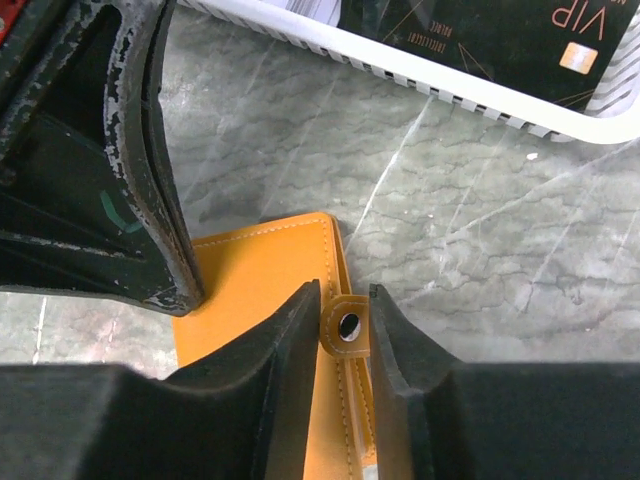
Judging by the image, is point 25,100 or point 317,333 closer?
point 25,100

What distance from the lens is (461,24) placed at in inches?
6.23

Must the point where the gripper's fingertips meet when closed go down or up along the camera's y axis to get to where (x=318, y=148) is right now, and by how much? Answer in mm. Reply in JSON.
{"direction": "up", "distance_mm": 58}

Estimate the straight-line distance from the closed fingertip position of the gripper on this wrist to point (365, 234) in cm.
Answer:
4.1

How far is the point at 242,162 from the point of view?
0.196 metres

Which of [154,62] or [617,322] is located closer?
[154,62]

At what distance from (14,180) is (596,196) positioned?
0.198 meters

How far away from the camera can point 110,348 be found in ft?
0.670

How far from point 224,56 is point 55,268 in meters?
0.115

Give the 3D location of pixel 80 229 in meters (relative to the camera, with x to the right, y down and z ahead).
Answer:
(-0.072, -0.003, 0.137)

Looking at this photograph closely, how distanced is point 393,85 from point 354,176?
4.3 centimetres

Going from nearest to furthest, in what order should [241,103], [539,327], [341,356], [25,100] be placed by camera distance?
[25,100], [341,356], [539,327], [241,103]

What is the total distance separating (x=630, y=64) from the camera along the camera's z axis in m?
0.140

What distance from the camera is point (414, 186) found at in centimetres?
18.0

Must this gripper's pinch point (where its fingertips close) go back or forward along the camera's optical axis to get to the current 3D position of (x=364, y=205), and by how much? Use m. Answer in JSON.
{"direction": "forward", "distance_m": 0.035}

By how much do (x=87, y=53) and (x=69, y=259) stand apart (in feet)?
0.245

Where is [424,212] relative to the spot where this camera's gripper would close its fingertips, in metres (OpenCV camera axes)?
(0.036, -0.029, 0.030)

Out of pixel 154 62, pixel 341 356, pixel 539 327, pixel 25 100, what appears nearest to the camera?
pixel 25 100

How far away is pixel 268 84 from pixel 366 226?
78 mm

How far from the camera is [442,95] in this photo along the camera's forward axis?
0.167 m

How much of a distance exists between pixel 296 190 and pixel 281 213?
0.039 ft

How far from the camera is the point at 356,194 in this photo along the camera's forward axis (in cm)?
18.5

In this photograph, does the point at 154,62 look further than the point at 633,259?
No

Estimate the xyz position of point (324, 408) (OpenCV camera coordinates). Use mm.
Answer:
(2, 61, 157)

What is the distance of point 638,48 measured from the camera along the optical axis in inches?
5.47

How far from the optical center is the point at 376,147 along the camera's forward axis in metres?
0.185

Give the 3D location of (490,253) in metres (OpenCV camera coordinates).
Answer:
(0.070, 0.006, 0.172)
